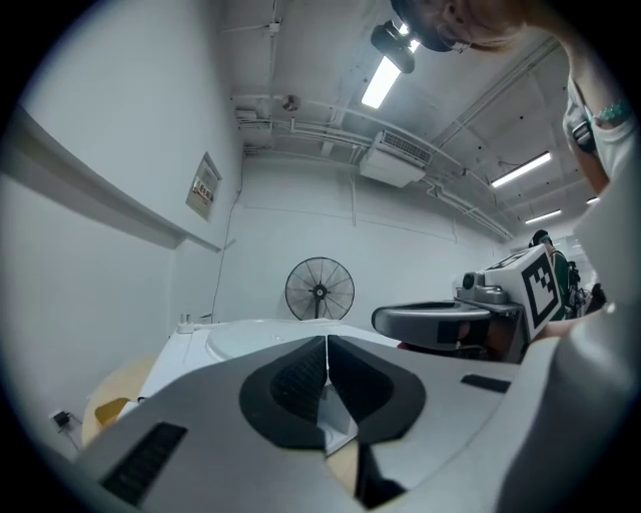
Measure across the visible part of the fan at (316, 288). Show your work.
Actual span: about 75.0 cm
Opposite edges: (285, 289), (353, 287)
Span in pixels = sqrt((353 - 285)^2 + (289 - 287)^2) = 68 px
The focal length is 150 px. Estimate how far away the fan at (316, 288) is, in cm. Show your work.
Distance = focal length * actual span / span in pixels = 150 * 75.0 / 68 = 165.4 cm
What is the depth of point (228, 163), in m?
1.46
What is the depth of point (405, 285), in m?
2.16
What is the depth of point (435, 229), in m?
2.50
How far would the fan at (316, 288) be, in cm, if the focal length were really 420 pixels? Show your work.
Distance = focal length * actual span / span in pixels = 420 * 75.0 / 68 = 463.2 cm
